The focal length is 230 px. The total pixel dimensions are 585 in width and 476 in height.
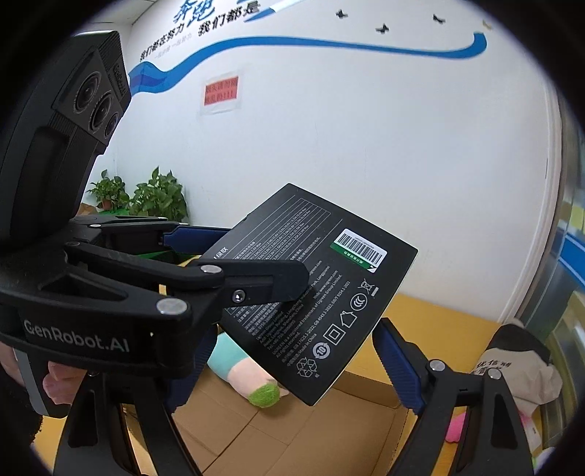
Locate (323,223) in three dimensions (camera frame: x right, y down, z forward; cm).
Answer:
(1.7, -1.7, 12.9)

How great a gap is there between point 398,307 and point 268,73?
1.027 meters

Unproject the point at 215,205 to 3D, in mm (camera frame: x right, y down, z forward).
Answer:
(-399, -243, 1073)

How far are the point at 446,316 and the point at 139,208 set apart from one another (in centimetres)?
151.3

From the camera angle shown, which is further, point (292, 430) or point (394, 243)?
point (292, 430)

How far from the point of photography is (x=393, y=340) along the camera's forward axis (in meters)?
0.085

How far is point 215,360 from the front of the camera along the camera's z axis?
37.4cm

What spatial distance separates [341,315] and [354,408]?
41.3cm

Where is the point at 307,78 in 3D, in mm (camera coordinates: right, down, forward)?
(48, -642, 645)

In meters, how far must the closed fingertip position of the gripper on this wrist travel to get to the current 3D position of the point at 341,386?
0.380

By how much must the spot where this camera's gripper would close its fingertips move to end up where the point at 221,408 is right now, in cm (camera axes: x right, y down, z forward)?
(-14.8, 27.5, 22.5)

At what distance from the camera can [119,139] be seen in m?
1.400

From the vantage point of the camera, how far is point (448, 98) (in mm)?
458

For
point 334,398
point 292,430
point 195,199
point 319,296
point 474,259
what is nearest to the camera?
point 319,296

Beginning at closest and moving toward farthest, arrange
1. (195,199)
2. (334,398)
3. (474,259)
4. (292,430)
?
1. (292,430)
2. (334,398)
3. (474,259)
4. (195,199)

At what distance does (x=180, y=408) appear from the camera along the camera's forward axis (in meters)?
0.333

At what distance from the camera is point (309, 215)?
0.134 m

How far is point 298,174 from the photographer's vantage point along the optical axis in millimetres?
814

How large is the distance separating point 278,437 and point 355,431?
0.151 metres

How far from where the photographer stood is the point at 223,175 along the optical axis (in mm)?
981

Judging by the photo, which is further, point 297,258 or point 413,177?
point 413,177

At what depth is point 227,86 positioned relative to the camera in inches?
31.13

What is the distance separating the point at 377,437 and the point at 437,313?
20.64 inches

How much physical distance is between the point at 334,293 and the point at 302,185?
0.767 metres

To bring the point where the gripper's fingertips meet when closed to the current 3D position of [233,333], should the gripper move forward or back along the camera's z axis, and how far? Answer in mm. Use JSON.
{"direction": "back", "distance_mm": 28}

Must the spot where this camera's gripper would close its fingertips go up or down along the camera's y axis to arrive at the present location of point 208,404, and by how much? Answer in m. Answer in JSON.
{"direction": "down", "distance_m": 0.272}
